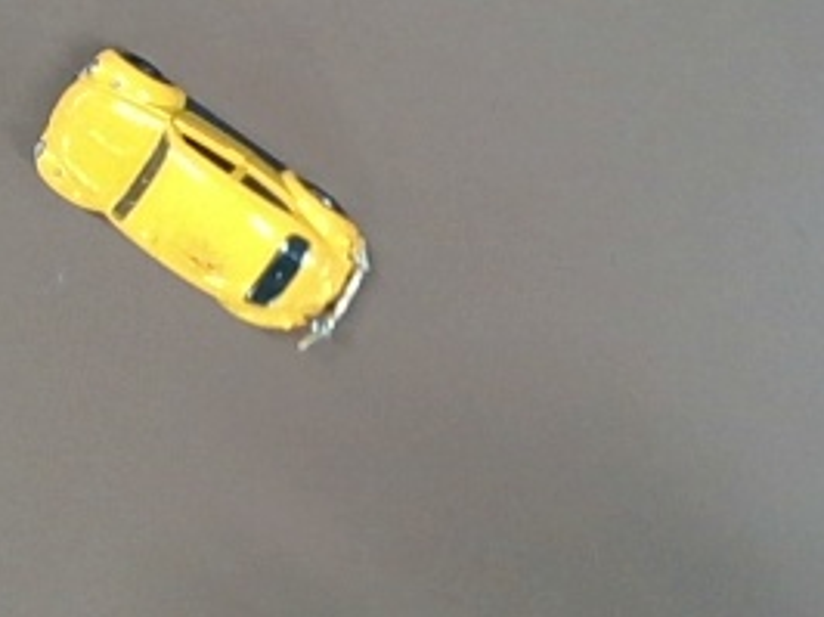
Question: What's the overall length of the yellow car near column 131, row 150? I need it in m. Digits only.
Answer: 0.108

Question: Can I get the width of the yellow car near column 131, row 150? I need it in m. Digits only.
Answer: 0.047

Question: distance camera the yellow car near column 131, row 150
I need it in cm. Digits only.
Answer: 35.9

